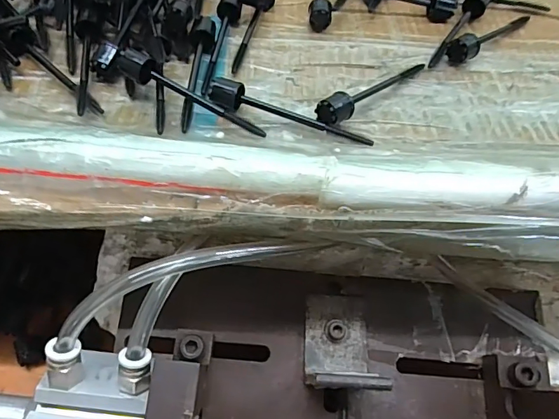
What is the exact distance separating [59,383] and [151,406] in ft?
0.150

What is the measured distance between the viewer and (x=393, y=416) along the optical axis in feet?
0.840

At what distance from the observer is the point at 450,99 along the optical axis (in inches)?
10.74

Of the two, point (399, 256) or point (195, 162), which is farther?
point (399, 256)

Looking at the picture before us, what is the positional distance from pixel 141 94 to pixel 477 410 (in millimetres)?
257

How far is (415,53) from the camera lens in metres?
0.296

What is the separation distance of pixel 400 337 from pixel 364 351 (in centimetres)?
2.5

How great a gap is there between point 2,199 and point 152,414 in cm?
11.4

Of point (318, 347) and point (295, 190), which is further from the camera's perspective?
point (318, 347)

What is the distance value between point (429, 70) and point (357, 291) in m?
0.142

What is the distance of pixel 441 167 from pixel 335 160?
1.95 inches

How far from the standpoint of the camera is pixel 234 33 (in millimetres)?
295

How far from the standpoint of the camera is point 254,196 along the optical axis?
20.5 cm

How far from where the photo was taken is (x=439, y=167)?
0.702 ft

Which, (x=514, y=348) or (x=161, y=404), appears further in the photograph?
(x=514, y=348)

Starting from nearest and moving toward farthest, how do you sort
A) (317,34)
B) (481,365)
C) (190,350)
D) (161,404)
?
(161,404) < (190,350) < (481,365) < (317,34)

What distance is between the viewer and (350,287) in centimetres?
28.0

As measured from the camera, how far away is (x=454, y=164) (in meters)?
0.217

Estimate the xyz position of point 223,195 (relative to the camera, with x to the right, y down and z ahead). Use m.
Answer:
(-0.025, -0.006, 0.206)

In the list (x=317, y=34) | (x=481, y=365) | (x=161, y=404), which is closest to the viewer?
(x=161, y=404)

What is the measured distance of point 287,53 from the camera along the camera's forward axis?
11.25 inches

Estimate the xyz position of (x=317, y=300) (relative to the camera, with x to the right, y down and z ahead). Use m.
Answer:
(0.022, 0.053, 0.269)

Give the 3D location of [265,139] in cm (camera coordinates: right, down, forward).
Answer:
(-0.7, -3.5, 22.9)
